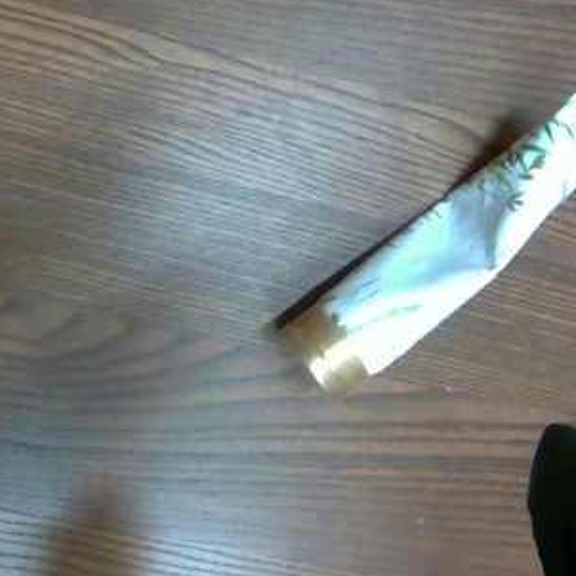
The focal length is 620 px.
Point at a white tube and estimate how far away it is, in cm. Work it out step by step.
Position in the image: (433, 266)
Edges: (431, 210), (489, 280)
Size in the image = √((489 - 431)² + (280 - 210)²) = 91 px
Actual size ≈ 5.0 cm
Depth = focal length · actual size / size in the image = 620 · 5.0 / 91 = 34.1 cm
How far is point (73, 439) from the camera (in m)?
0.35
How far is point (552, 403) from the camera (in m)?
0.38
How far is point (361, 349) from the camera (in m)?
0.31
